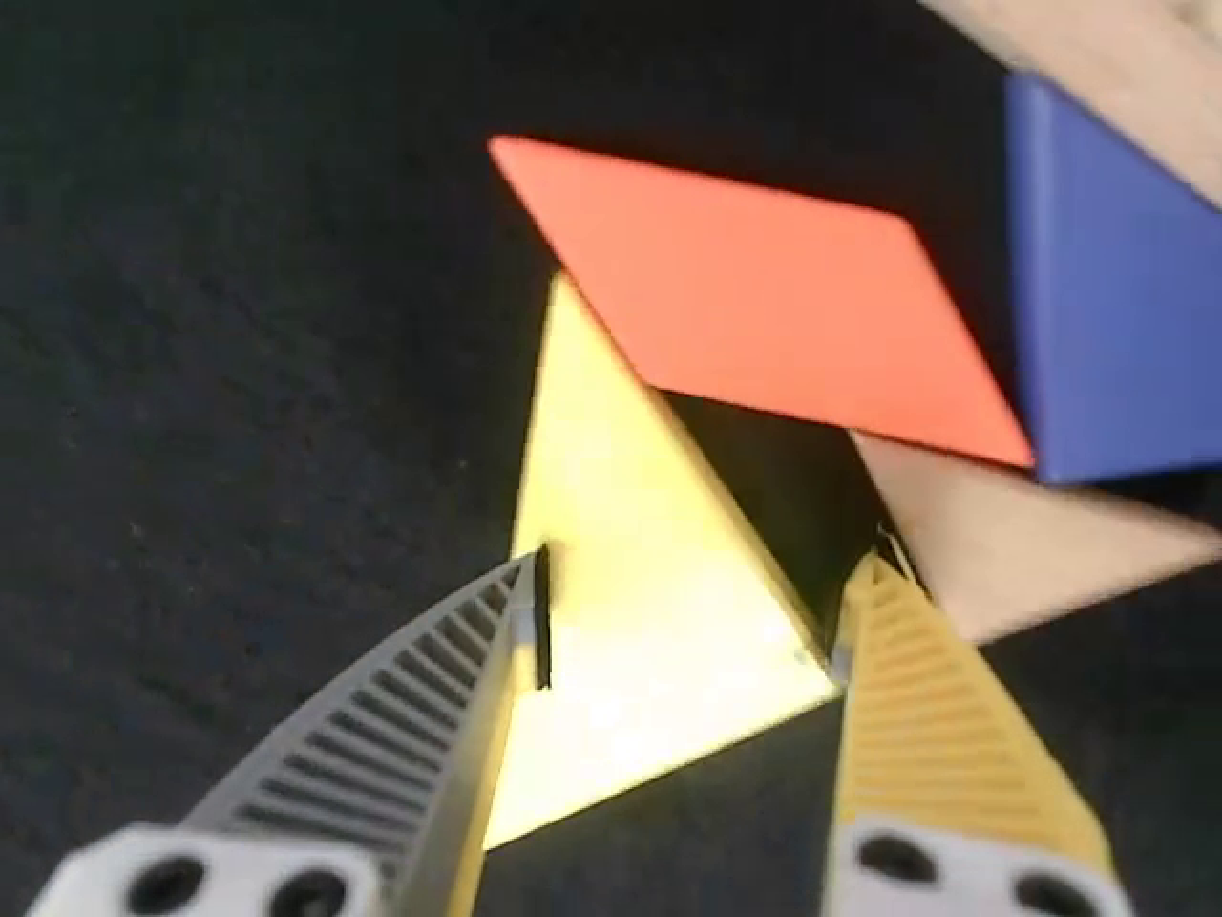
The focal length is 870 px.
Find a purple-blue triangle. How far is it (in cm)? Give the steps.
Position in the image: (1117, 243)
Edges: (1113, 131), (1124, 474)
Apparent size = sqrt((1124 - 1113)**2 + (474 - 131)**2) = 343 px
Real size ~ 3.9 cm
Distance = focal length * real size / apparent size = 870 * 3.9 / 343 = 9.9 cm
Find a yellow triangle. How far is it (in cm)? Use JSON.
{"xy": [680, 654], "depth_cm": 12.1}
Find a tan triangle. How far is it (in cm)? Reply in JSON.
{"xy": [1012, 553], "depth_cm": 11.0}
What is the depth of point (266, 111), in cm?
10.7
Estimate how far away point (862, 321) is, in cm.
10.3
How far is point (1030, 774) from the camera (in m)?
0.083
